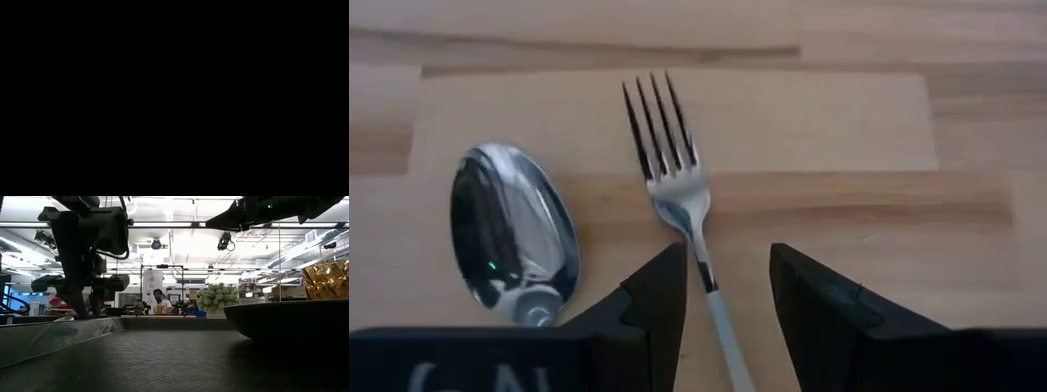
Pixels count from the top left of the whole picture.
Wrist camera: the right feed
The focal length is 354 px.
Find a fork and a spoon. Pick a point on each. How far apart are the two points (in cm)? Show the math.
Fork: pixel (680, 194), depth ≈ 12.6 cm
Spoon: pixel (514, 233), depth ≈ 10.8 cm
Gap in the image plane ≈ 5.2 cm
Depth gap = 12.6 - 10.8 = 1.8 cm
Distance = sqrt(gap in the image plane^2 + depth gap^2) = sqrt(5.2^2 + 1.8^2) = 5.5 cm
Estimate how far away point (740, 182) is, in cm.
12.8
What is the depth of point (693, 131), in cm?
13.1
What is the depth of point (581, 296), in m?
0.121
